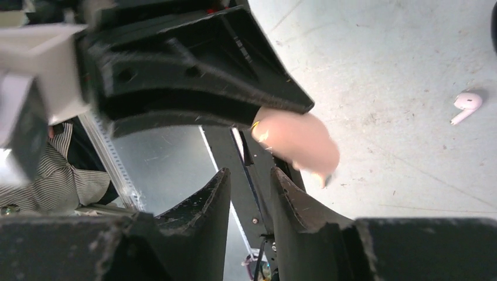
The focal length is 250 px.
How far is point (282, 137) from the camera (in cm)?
14.8
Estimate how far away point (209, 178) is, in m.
0.47
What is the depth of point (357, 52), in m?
0.26
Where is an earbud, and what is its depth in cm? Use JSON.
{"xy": [468, 102], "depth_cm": 21.5}
